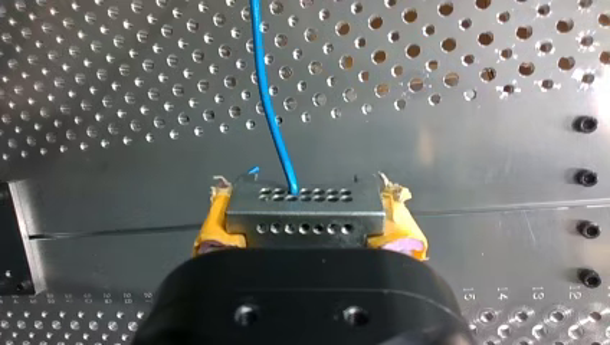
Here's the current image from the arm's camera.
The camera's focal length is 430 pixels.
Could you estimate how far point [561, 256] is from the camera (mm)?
276

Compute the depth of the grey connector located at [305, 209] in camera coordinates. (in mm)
117

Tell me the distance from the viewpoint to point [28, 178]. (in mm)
387

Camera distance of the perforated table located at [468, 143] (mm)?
281

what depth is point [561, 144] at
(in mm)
265

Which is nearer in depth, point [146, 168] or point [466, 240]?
point [466, 240]

